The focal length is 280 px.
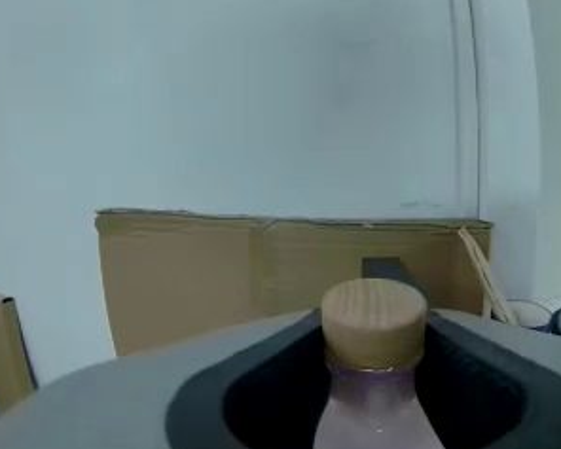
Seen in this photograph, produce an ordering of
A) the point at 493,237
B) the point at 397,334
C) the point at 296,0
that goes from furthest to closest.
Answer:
the point at 296,0, the point at 493,237, the point at 397,334

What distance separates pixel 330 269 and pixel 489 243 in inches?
8.88

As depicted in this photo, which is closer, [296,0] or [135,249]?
[296,0]

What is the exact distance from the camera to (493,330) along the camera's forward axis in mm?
68

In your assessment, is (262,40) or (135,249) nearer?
(262,40)

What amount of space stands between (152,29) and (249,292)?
0.47 m

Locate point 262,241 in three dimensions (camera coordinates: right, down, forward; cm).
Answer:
(-2.5, 2.4, 40.8)

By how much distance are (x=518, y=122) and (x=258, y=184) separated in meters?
0.40

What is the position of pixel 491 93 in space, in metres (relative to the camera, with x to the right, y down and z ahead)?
(0.292, -0.182, 0.300)

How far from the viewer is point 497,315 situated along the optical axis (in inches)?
10.85

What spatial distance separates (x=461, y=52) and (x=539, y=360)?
0.45m

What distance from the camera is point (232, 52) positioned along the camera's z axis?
0.41 m

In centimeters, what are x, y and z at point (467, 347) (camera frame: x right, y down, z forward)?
(4.6, 3.5, 6.3)

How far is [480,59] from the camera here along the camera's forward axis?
300 millimetres

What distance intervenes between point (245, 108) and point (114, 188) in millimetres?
267

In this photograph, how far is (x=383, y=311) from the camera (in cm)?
8.5

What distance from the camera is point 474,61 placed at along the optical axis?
30.8 cm

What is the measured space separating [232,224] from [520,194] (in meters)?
0.42

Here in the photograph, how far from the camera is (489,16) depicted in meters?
0.28

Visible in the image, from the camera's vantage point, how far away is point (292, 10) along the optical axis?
377mm

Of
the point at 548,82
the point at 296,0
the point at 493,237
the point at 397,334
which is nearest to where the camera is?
the point at 397,334

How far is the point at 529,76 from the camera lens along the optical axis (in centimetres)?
27.5

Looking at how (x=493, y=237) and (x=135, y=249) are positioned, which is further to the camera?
(x=135, y=249)
